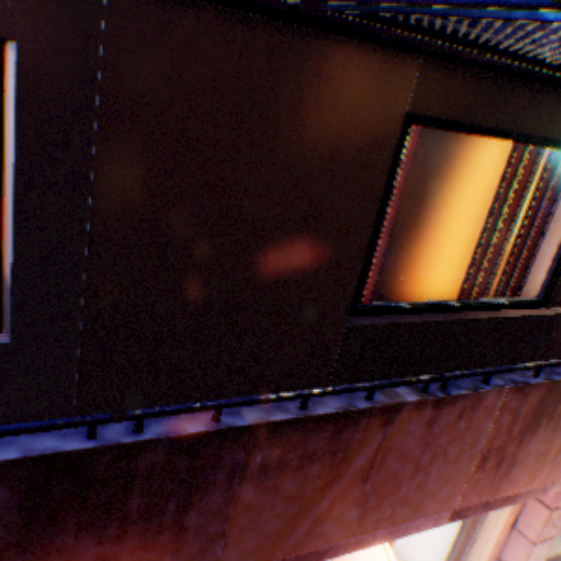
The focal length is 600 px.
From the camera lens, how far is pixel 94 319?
3.70m

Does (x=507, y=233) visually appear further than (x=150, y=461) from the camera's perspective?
Yes

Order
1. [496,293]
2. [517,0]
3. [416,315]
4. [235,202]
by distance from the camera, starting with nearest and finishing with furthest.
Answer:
[517,0], [235,202], [416,315], [496,293]

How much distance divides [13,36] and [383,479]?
10.5 ft

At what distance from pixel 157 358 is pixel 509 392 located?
94.5 inches

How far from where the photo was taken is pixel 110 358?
3.87 metres

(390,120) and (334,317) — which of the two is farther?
(334,317)

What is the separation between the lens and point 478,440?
411cm

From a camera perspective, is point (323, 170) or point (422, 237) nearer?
point (323, 170)

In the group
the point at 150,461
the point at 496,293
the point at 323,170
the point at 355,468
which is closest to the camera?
the point at 150,461

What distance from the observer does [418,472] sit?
12.7 ft

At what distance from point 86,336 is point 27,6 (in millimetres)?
1831

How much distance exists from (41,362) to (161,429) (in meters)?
1.35

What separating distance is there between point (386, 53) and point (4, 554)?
3699 millimetres

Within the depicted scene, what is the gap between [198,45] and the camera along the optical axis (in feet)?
11.4

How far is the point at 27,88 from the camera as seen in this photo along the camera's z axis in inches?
121

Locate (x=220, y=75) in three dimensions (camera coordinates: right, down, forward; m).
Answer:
(-0.36, -1.16, 3.60)

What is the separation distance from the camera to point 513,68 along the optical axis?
4313 mm

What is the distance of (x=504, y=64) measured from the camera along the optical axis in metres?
4.16

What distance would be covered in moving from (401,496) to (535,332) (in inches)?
130

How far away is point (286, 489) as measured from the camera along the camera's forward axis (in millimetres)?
3242

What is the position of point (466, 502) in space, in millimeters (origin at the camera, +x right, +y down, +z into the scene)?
(1380, 1672, 4398)

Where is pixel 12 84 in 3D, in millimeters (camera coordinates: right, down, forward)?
(-1386, -986, 3104)
